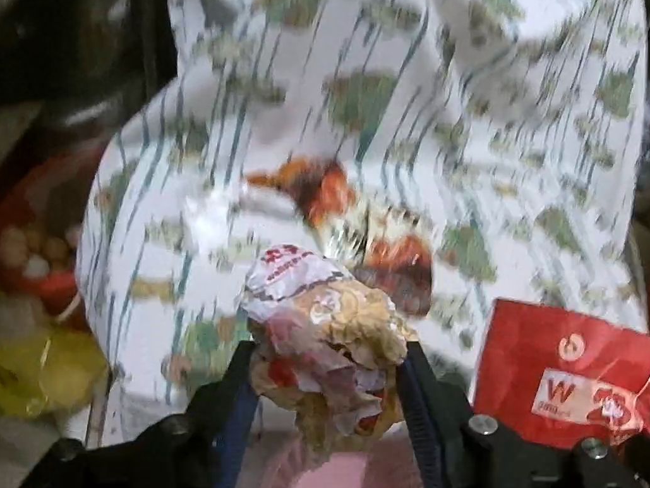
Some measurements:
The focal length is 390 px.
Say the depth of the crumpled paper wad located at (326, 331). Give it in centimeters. 11.2 cm from the camera.
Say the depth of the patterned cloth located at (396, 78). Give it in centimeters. 33.2 cm from the camera.
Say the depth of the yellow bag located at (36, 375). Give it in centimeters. 32.8 cm from the camera.
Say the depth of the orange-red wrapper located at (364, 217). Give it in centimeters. 36.2 cm from the camera.
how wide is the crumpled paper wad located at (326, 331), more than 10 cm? No.
